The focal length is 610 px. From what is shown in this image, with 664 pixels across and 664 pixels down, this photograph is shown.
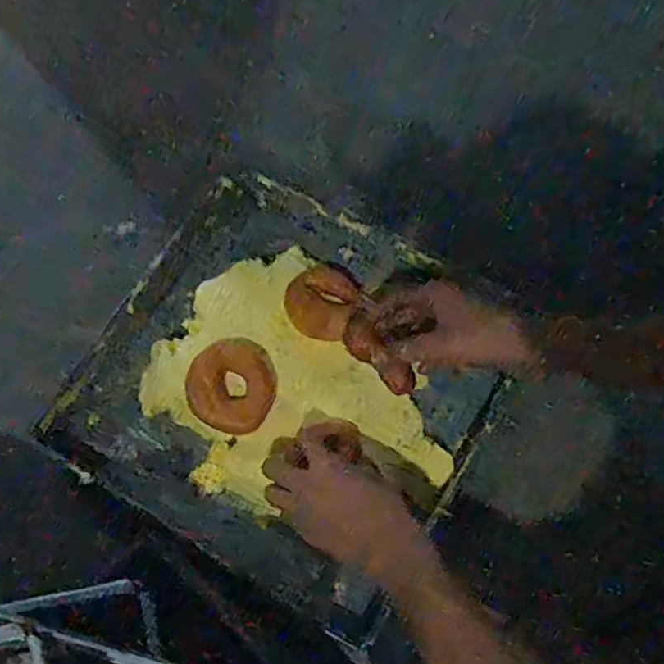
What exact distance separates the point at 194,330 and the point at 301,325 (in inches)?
4.48

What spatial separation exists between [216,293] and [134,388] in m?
0.136

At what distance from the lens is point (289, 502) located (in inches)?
20.67

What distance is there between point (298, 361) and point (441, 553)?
0.247 m

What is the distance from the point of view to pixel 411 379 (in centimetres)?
52.2

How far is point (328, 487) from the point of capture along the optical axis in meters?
0.524

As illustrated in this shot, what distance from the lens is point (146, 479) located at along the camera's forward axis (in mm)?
613

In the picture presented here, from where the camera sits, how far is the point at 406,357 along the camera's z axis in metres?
0.521

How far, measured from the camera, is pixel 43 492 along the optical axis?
1.743 feet

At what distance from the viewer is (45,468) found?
55.2 cm

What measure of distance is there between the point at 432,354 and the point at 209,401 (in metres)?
0.224

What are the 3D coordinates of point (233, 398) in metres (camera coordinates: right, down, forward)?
(-0.100, 0.068, 0.602)

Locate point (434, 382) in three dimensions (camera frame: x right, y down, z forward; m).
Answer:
(0.082, 0.044, 0.510)

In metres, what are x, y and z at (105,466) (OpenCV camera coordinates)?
(-0.237, 0.140, 0.606)

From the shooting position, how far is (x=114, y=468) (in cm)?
60.9

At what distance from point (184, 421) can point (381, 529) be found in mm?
256

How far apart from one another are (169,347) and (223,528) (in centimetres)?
20.2

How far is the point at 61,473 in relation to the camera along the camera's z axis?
0.555m
